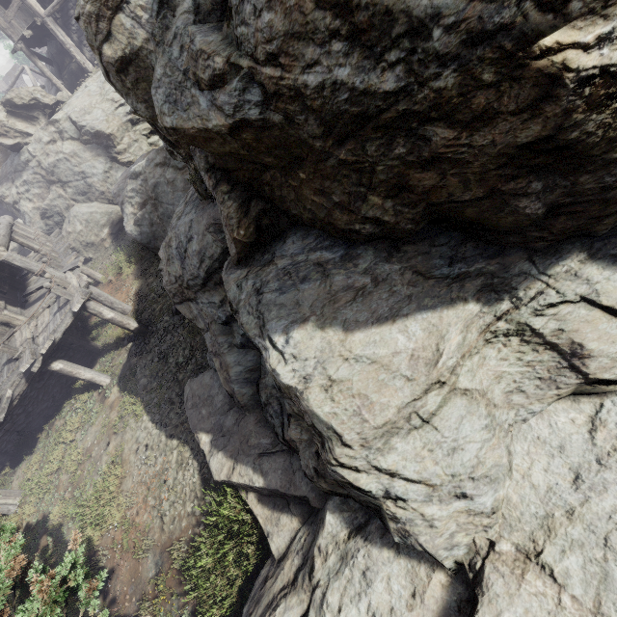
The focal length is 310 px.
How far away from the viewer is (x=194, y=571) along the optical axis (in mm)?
6113

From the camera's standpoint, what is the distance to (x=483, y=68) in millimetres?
1800

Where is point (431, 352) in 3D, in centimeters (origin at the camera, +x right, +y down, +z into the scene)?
(128, 46, 322)

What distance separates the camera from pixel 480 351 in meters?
3.36

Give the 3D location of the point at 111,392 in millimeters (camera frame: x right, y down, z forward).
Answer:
(-6805, 2912, 10648)

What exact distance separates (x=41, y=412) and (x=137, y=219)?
8.54 m

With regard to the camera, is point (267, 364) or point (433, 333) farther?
point (267, 364)

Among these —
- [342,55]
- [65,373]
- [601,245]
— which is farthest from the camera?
[65,373]

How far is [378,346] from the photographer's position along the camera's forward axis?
3.32 metres

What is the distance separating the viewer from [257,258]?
4.44 metres

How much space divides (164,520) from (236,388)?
12.6ft

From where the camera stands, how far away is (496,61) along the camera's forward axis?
5.73ft

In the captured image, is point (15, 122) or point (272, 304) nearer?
point (272, 304)

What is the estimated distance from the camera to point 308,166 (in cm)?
304

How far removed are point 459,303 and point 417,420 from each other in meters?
1.33

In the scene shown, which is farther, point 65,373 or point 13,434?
point 13,434

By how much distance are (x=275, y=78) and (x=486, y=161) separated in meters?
1.68

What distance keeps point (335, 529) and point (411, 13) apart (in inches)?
202

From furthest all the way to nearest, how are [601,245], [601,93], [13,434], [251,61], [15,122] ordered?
[15,122] > [13,434] > [601,245] > [251,61] > [601,93]

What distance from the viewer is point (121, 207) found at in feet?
46.1

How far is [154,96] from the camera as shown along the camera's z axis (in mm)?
3162

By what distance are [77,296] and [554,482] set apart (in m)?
11.7

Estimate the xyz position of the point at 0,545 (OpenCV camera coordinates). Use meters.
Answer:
(-4.70, 3.61, 4.70)
